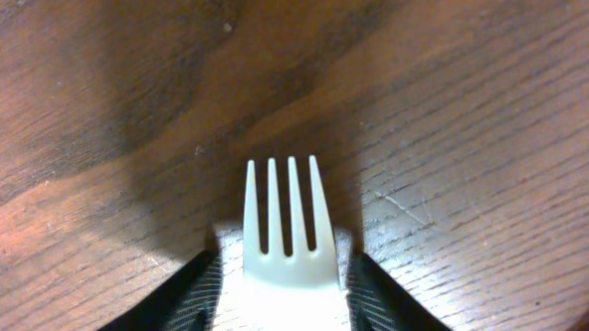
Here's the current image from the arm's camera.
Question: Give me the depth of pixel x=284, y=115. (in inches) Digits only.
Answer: 3

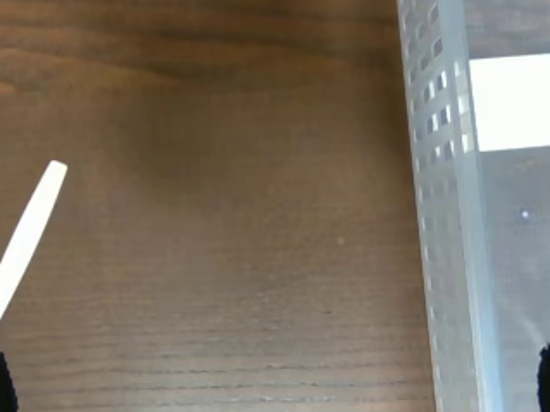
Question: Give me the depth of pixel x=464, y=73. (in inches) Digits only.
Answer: 7

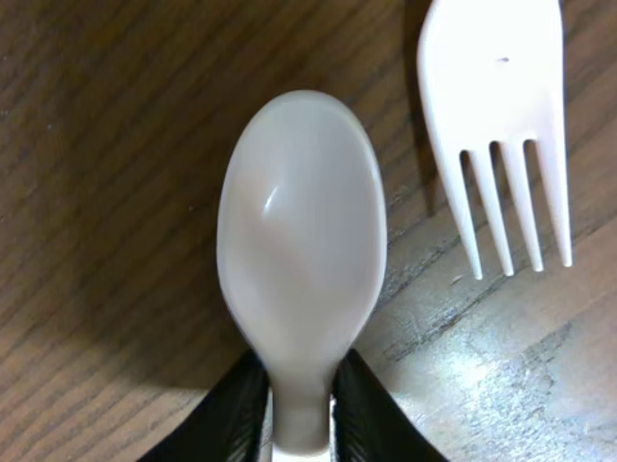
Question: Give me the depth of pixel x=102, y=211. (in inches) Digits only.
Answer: 3

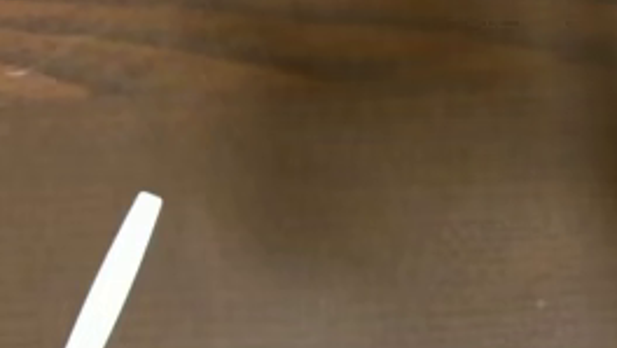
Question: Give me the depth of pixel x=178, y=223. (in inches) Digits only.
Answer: 11

